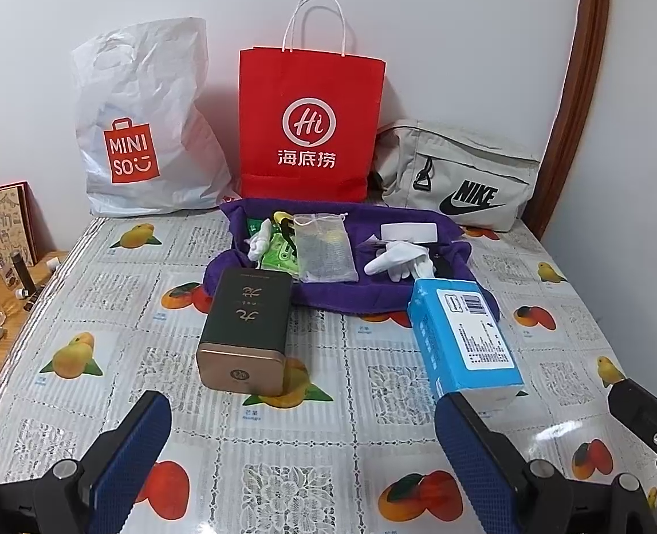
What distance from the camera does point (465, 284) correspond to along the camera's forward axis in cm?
41.8

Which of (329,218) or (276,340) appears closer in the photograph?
(276,340)

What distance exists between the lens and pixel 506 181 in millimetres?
621

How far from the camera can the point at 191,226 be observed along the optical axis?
537 millimetres

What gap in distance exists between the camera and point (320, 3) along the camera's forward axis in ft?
1.682

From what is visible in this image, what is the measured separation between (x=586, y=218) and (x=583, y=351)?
391mm

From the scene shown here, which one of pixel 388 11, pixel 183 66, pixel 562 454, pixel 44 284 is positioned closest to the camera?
pixel 562 454

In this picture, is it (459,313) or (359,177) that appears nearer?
(459,313)

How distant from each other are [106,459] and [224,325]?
0.252 m

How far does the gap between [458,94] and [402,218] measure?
1.073 feet

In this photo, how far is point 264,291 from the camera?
35.4 cm

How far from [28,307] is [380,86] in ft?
2.671

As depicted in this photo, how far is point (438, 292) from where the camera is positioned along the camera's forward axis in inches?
15.62

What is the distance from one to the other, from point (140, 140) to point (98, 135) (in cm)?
8.5

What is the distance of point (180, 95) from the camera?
0.428 metres

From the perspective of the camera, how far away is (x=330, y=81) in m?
0.501

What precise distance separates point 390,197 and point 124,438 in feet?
2.089

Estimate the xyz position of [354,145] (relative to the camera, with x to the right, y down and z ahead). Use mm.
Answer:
(46, -206, 570)

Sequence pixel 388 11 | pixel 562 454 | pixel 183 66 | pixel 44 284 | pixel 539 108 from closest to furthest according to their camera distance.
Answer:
1. pixel 562 454
2. pixel 183 66
3. pixel 388 11
4. pixel 44 284
5. pixel 539 108

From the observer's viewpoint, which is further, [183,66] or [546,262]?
[546,262]

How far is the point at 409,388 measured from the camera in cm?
35.9

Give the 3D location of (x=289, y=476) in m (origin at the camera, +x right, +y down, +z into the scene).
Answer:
(-0.031, 0.179, 0.263)

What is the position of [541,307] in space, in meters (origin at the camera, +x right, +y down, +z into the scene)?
(0.353, 0.058, 0.504)
